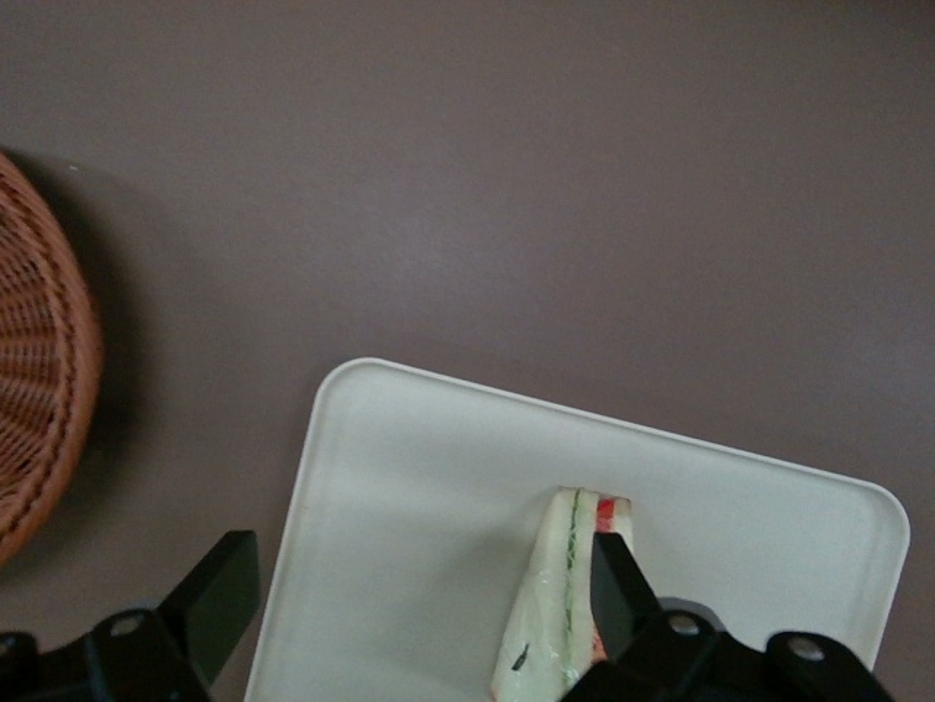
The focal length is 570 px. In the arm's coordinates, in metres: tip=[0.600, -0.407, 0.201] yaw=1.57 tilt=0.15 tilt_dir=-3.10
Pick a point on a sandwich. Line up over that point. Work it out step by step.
Sandwich: at (563, 609)
Where the gripper would land: (452, 438)
Gap right in the image ≈ 0.061 m
Gap up in the image ≈ -0.088 m
Image right, in the arm's axes = (cos(yaw), sin(yaw)) = (cos(1.57), sin(1.57)) = (0.001, 1.000)
Image up, in the arm's axes = (-sin(yaw), cos(yaw)) = (-1.000, 0.001)
Move = gap right * image right + gap up * image up = 0.061 * (0.001, 1.000) + (-0.088) * (-1.000, 0.001) = (0.088, 0.061) m
Target = tip + move = (0.600, -0.407) + (0.088, 0.061) = (0.688, -0.346) m
Distance to move = sqrt(0.088^2 + 0.061^2) = 0.107 m
Lined up to begin with (within 0.02 m)? 0.107 >= 0.02, so no
